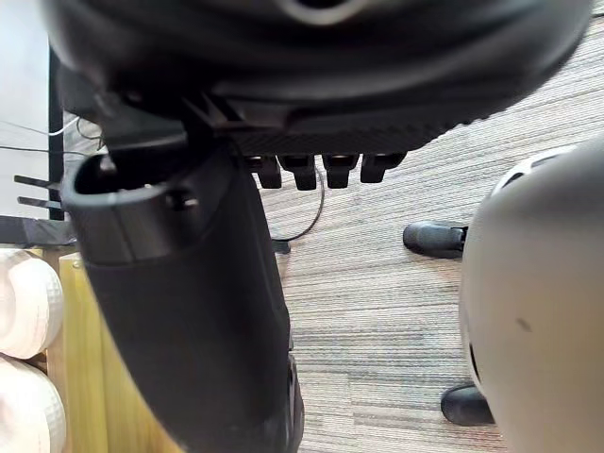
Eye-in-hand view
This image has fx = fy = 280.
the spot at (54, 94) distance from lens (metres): 1.07
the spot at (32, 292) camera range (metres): 0.23
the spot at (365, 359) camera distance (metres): 0.59
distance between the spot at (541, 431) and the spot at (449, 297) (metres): 0.43
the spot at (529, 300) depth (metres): 0.14
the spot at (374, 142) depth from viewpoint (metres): 0.06
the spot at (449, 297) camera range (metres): 0.53
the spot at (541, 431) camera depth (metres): 0.13
